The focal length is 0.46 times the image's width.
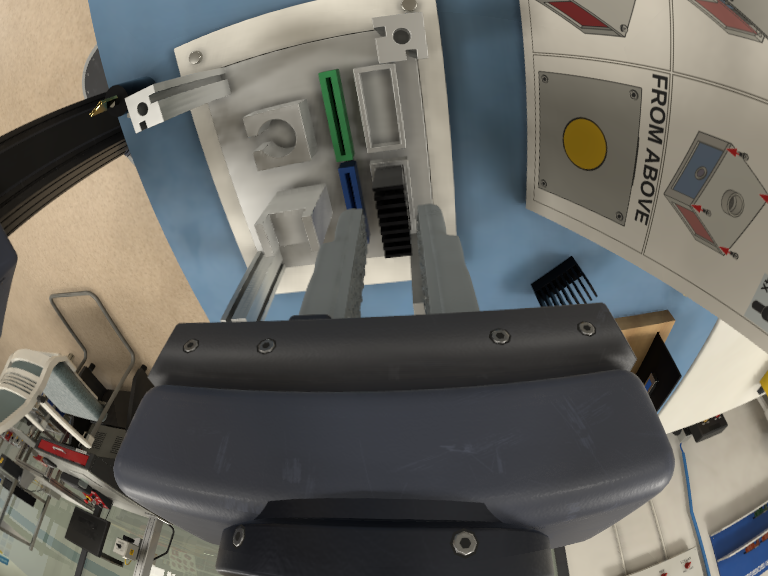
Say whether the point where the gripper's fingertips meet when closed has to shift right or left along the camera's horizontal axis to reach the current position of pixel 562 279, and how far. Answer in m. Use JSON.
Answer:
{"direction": "right", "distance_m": 0.139}

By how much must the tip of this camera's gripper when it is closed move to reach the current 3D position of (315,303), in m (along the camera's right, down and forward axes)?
(-0.024, 0.033, -0.057)

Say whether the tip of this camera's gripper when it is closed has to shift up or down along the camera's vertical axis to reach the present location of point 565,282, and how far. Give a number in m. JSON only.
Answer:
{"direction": "down", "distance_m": 0.024}

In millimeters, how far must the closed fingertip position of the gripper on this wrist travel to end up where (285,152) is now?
87

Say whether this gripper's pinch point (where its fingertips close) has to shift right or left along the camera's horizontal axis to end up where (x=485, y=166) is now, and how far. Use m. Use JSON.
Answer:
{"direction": "right", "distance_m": 0.066}

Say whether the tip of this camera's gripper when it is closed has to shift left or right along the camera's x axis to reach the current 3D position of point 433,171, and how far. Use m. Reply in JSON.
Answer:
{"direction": "right", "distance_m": 0.028}

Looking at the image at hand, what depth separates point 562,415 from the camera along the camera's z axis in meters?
0.054

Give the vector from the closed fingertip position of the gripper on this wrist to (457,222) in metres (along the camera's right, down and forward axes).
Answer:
(0.050, -0.019, 0.092)

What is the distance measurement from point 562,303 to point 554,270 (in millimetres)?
37

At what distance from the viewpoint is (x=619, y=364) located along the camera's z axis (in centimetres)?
6.1

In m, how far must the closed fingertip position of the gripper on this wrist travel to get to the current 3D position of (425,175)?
0.070

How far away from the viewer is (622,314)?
0.306 metres

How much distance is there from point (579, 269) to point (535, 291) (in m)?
0.042

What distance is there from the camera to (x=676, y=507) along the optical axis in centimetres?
129.6

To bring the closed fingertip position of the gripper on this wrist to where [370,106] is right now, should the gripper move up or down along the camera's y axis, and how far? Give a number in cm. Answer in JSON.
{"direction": "up", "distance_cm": 7.6}

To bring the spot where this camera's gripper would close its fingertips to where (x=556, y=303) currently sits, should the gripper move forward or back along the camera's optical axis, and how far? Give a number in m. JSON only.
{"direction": "forward", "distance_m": 0.093}

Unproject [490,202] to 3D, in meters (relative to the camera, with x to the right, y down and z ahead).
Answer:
(0.076, -0.061, 0.242)

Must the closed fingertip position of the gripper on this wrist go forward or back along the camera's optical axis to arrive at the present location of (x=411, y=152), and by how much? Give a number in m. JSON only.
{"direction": "forward", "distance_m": 0.043}

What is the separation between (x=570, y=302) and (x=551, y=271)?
38 millimetres

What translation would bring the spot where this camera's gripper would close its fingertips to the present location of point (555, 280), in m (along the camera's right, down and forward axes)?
(0.137, 0.023, 0.106)
